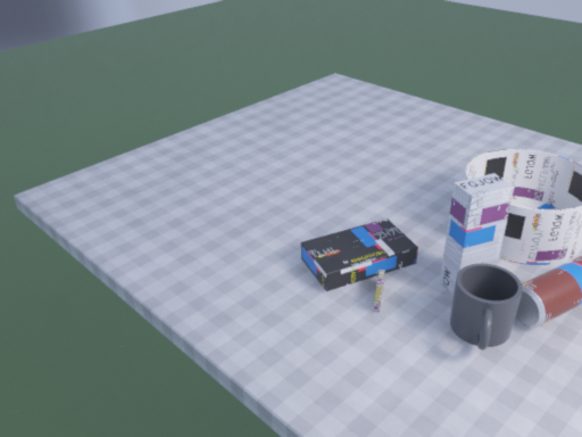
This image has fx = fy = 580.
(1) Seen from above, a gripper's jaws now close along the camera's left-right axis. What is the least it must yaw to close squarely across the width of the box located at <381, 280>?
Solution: around 14°
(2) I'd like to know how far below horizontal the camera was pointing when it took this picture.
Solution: around 33°
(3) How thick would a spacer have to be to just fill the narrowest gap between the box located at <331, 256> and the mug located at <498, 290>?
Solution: around 100 mm
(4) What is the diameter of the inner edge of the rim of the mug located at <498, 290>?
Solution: around 64 mm
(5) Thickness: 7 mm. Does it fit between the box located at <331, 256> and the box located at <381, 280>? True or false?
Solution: true
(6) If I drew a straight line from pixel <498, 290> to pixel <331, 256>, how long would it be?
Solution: around 216 mm
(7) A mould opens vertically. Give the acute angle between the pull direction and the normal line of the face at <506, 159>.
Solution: around 90°
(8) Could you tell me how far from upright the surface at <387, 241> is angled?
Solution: around 90°
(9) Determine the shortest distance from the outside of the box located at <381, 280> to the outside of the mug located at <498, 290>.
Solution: around 86 mm
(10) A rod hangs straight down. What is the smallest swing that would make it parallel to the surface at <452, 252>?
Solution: around 0°
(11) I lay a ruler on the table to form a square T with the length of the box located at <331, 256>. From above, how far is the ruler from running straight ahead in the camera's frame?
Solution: around 24°
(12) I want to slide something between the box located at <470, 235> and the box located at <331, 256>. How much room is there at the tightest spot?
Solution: around 45 mm
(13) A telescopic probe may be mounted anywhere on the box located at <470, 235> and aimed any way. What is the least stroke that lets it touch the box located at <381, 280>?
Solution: around 76 mm
